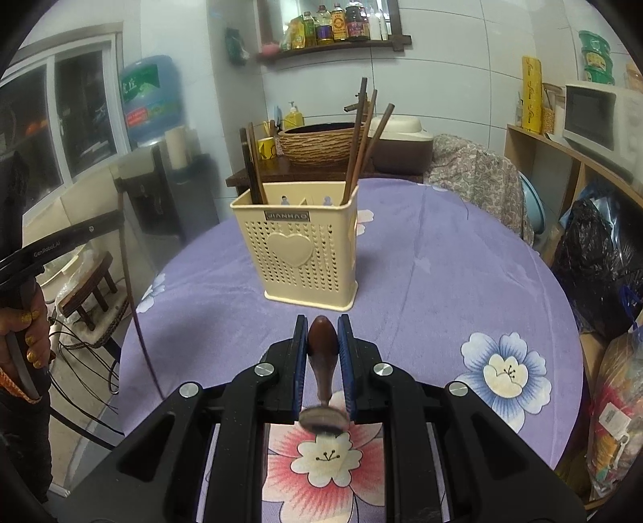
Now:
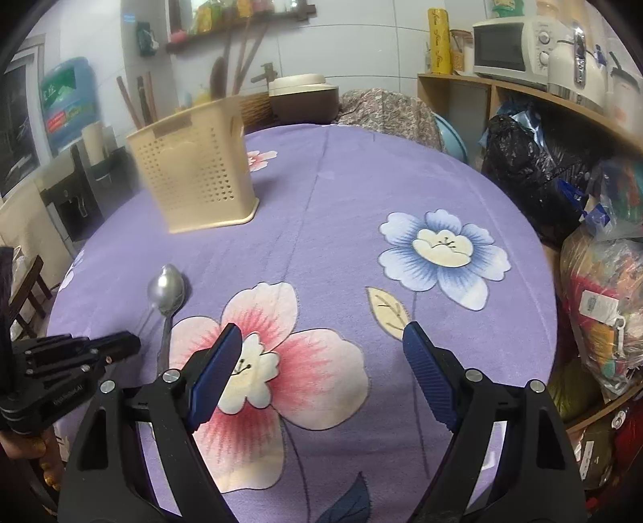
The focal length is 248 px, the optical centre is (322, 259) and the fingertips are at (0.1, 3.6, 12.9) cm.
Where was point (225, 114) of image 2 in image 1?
[346, 218]
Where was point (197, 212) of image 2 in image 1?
[299, 290]
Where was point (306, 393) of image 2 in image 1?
[376, 482]
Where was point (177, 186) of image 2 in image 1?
[283, 266]
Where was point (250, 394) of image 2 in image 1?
[336, 476]
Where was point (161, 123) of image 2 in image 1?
[275, 208]
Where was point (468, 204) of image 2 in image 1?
[538, 325]
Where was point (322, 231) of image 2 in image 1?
[414, 341]
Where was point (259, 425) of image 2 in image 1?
[337, 497]
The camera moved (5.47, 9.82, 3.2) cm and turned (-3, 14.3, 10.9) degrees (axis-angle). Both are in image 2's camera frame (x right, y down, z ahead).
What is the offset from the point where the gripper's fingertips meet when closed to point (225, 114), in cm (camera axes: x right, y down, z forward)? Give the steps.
In image 1: (346, 218)
Lens distortion: too large to triangulate
Depth by eye ~ 20.8 cm
Right of the camera ~ -9.9 cm
Down from the camera ~ -14.8 cm
From the fingertips = (right, down, depth) - fingertips = (-9.9, -14.8, 20.8) - (0.1, 3.6, 12.9) = (-10.0, -18.4, 7.9) cm
Between the fingers? no
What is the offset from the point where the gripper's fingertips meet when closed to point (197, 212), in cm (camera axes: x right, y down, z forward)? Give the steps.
In image 1: (299, 290)
Lens distortion: too large to triangulate
Depth by eye ~ 28.4 cm
Right of the camera ~ -15.9 cm
Down from the camera ~ -6.0 cm
From the fingertips = (right, down, depth) - fingertips = (-15.9, -6.0, 28.4) - (0.1, 3.6, 12.9) = (-16.0, -9.6, 15.5) cm
Between the fingers? no
